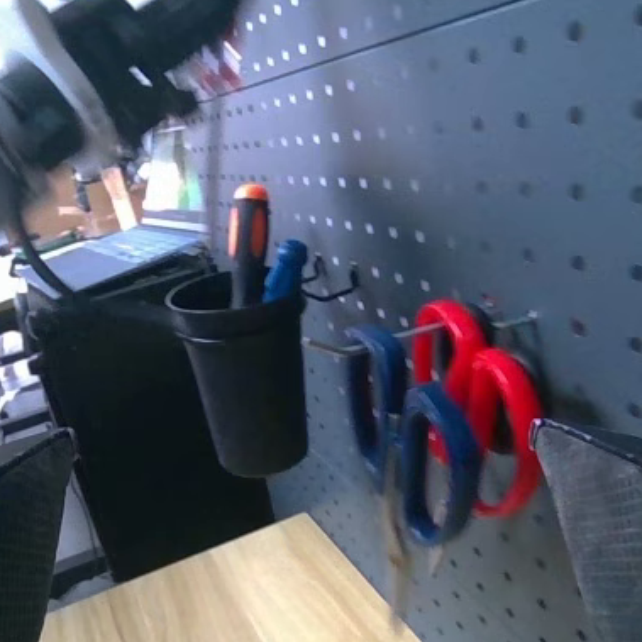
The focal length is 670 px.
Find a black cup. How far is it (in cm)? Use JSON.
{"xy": [243, 349], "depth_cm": 35.7}
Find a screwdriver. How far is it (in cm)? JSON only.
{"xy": [249, 212], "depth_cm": 37.2}
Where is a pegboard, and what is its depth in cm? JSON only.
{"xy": [559, 153], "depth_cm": 21.6}
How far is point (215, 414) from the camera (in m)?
0.401
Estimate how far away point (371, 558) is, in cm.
52.0
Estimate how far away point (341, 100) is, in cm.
33.5
